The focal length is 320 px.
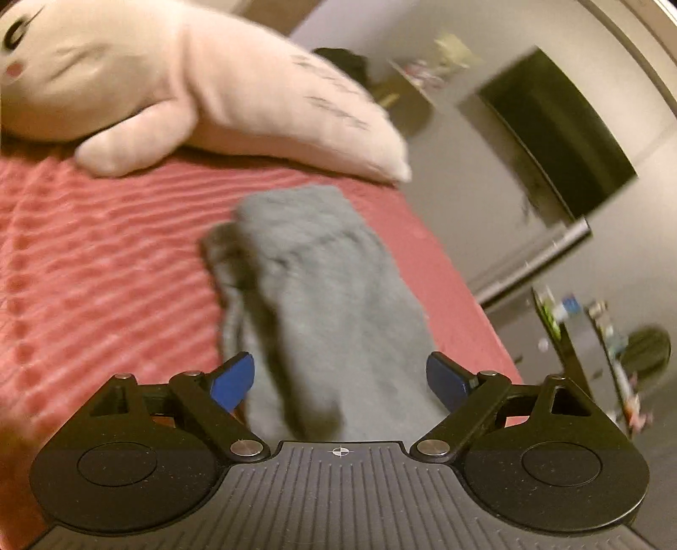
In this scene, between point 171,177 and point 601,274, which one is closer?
point 171,177

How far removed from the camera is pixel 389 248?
1.497 feet

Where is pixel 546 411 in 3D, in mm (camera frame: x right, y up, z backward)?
(54, -34, -66)

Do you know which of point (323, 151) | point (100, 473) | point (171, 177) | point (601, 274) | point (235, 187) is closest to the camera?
point (100, 473)

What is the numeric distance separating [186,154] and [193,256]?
114 millimetres

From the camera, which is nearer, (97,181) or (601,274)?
(97,181)

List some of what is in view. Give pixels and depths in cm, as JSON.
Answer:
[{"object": "pale pink plush pillow", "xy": [190, 93], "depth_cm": 21.0}]

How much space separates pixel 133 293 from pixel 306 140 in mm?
245

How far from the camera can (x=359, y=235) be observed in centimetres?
28.6

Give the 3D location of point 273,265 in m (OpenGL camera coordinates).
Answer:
(-0.043, 0.010, -0.200)

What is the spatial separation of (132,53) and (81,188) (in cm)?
10.7

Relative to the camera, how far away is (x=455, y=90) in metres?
1.696

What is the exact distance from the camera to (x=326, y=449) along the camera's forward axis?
6.2 cm

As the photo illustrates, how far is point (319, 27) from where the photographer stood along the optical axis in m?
2.013

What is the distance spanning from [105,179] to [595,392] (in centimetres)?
195.2

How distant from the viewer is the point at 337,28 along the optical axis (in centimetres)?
194.2

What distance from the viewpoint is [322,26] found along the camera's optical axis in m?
1.998

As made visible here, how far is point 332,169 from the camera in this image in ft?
1.413
